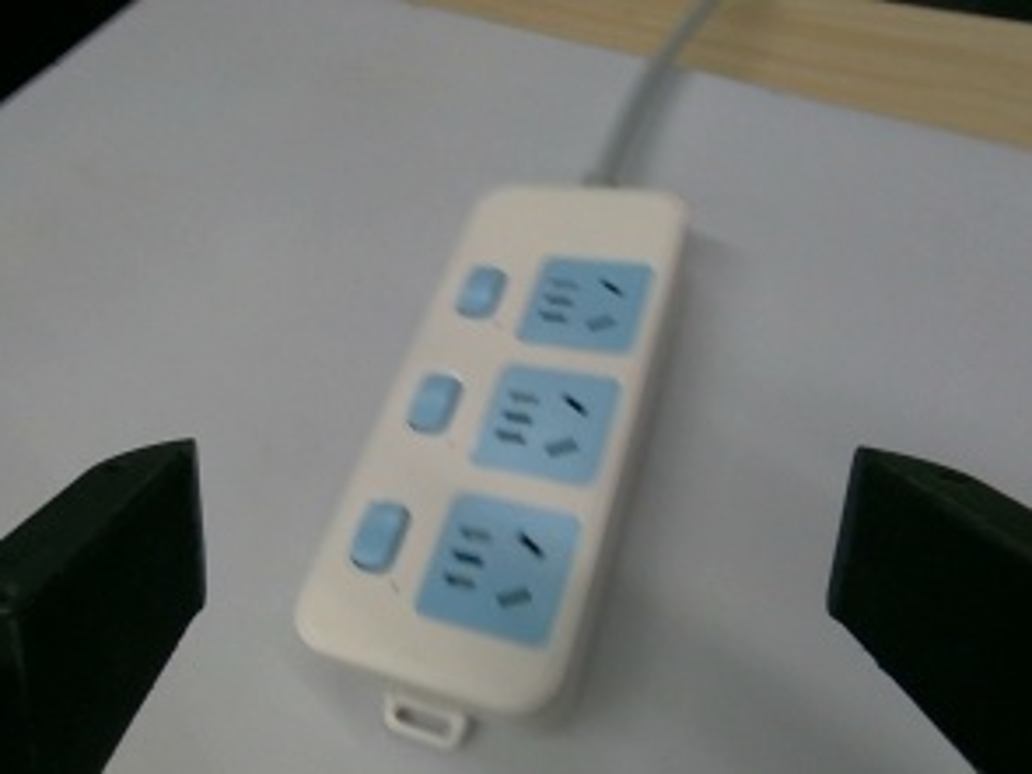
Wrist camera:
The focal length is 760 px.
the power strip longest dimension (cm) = 17
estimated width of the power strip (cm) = 7
